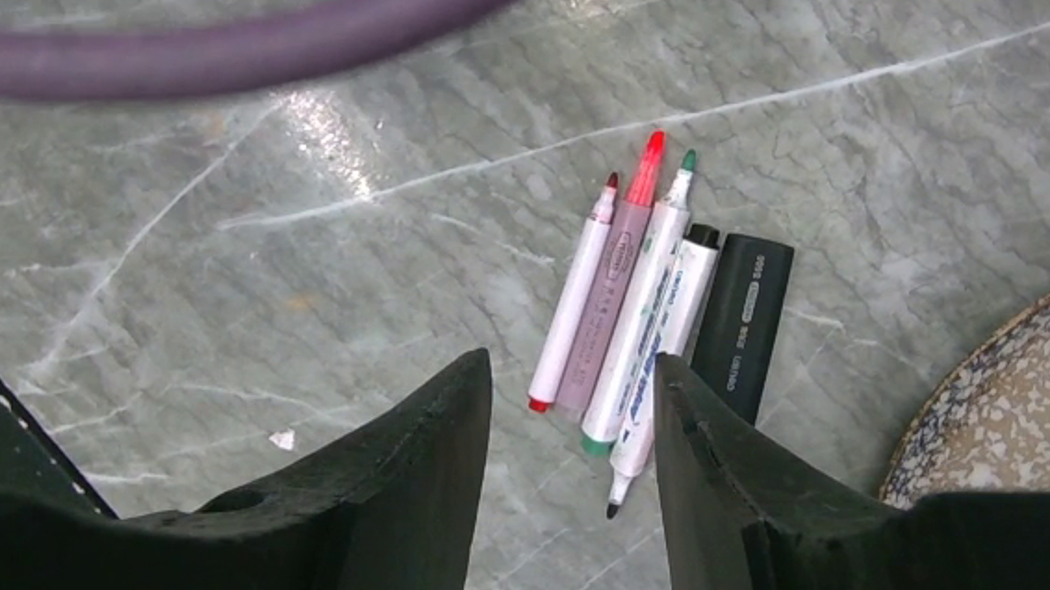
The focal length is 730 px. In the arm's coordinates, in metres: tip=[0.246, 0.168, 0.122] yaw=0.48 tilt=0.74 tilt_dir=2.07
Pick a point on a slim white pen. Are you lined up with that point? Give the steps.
Slim white pen: pixel (566, 320)
Going straight down, the gripper lands at: (585, 293)
Offset right in the picture ≈ -0.007 m
Offset up in the picture ≈ -0.010 m
Picture right, in the arm's axes = (cos(yaw), sin(yaw)) = (cos(0.48), sin(0.48)) = (0.887, 0.462)
Picture up, in the arm's axes = (-sin(yaw), cos(yaw)) = (-0.462, 0.887)
Move = offset right · picture right + offset up · picture up = -0.007 · (0.887, 0.462) + (-0.010) · (-0.462, 0.887) = (-0.002, -0.012) m
Goal = tip + move = (0.246, 0.168) + (-0.002, -0.012) = (0.244, 0.156) m
Distance to move = √((-0.002)² + (-0.012)²) = 0.012 m
Lined up (within 0.02 m)? 0.012 < 0.02, so yes
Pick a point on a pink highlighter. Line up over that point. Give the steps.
Pink highlighter: pixel (631, 218)
Going straight down, the gripper lands at: (585, 293)
Offset right in the picture ≈ 0.016 m
Offset up in the picture ≈ 0.026 m
Picture right, in the arm's axes = (cos(yaw), sin(yaw)) = (cos(0.48), sin(0.48)) = (0.887, 0.462)
Picture up, in the arm's axes = (-sin(yaw), cos(yaw)) = (-0.462, 0.887)
Move = offset right · picture right + offset up · picture up = 0.016 · (0.887, 0.462) + 0.026 · (-0.462, 0.887) = (0.002, 0.030) m
Goal = tip + move = (0.246, 0.168) + (0.002, 0.030) = (0.248, 0.198) m
Distance to move = √(0.002² + 0.030²) = 0.030 m
Lined up before the move (within 0.02 m)? 0.030 ≥ 0.02, so no
